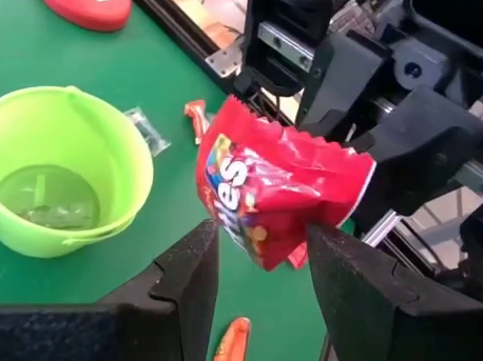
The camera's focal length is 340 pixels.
To reach the green cup, the red candy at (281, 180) would have to move horizontally in the image, toward the left.
the depth move for the red candy to reach the green cup, relative to the camera, is farther
